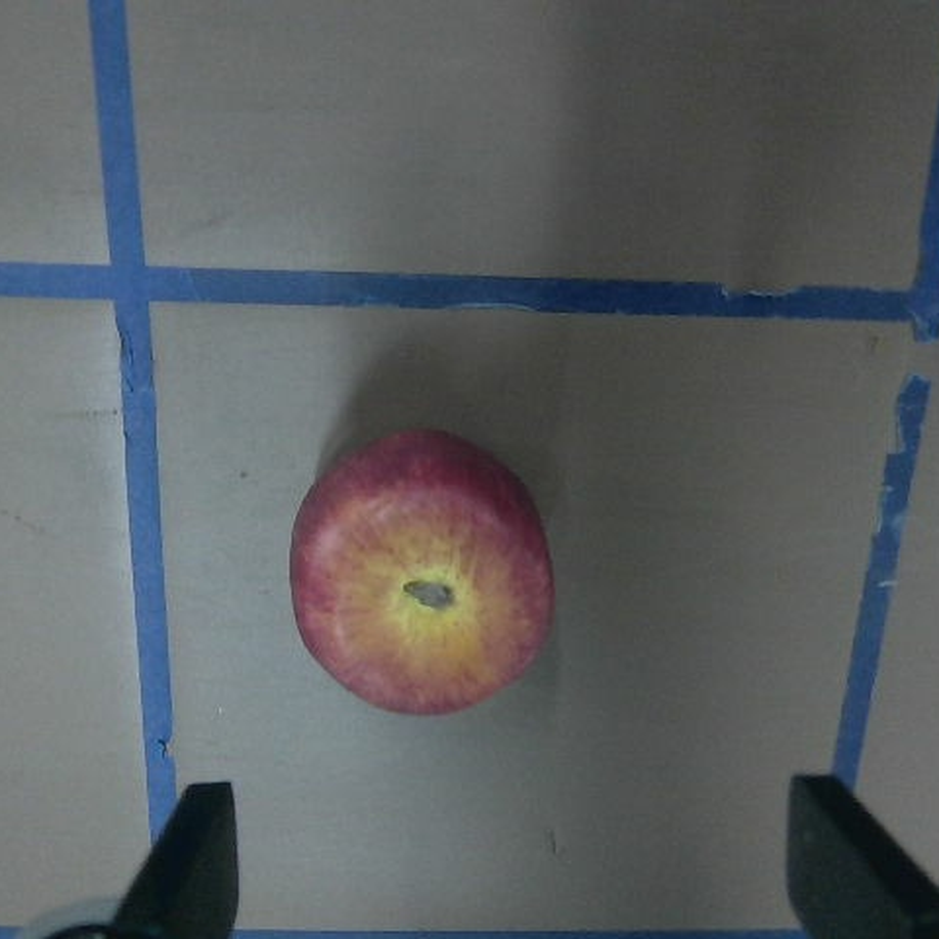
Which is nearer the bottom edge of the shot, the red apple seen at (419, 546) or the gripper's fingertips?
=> the gripper's fingertips
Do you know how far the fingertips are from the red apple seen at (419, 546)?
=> ~7.9 cm
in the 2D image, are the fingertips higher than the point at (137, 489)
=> no
